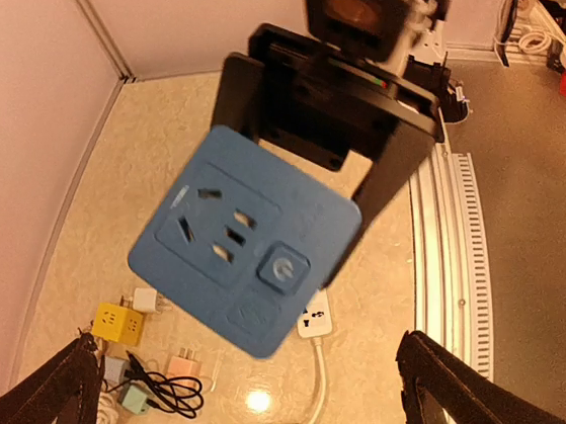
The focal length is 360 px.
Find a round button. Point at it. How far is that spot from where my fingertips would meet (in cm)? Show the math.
Where the fingertips would meet: pixel (247, 358), depth ≈ 9.4 cm
Round button: pixel (284, 268), depth ≈ 10.4 cm
Forward = object depth − fingertip depth = 10.4 − 9.4 = 1.0 cm
Right of the fingertips ≈ 1.1 cm
Down from the fingertips ≈ -2.5 cm
Distance = √(forward² + right² + down²) = √(1.0² + 1.1² + (-2.5)²) = 2.9 cm
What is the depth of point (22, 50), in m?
0.632
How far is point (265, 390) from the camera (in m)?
0.464
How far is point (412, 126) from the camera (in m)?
0.141
